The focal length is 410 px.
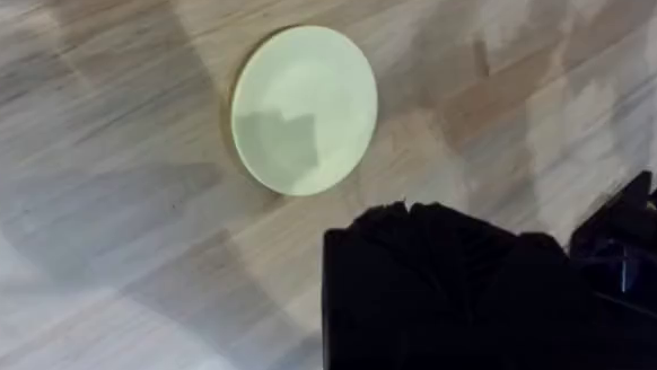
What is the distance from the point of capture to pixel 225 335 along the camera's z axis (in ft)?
1.01

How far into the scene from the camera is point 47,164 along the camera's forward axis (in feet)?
0.69

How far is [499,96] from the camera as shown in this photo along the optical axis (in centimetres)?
40.3

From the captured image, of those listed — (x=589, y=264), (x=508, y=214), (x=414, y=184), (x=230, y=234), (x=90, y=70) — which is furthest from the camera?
(x=589, y=264)

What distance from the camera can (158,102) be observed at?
23.2cm

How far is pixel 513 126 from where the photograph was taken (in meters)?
0.43

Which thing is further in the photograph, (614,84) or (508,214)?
(614,84)

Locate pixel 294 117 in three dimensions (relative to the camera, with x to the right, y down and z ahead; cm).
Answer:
(-2.4, -4.6, 28.1)

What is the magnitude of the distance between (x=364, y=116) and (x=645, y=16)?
43.9cm

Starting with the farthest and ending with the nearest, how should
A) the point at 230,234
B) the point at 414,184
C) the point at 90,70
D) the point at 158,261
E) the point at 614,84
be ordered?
1. the point at 614,84
2. the point at 414,184
3. the point at 230,234
4. the point at 158,261
5. the point at 90,70

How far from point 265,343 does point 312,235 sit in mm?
97

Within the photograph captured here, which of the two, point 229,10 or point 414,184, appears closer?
point 229,10

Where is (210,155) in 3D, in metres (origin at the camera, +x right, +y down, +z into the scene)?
(-0.075, -0.019, 0.259)

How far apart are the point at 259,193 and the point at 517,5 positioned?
29.2 centimetres

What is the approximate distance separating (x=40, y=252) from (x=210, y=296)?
0.11 meters

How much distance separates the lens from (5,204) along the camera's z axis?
20.5 centimetres

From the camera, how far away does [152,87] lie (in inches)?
8.98

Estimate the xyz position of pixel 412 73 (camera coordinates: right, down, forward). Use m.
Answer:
(0.067, -0.089, 0.332)

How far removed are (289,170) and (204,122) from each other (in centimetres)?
6.9

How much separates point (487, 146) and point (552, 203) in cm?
17.8

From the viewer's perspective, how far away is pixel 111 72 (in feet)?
0.70

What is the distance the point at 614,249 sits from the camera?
0.61 meters

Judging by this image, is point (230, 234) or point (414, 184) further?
point (414, 184)
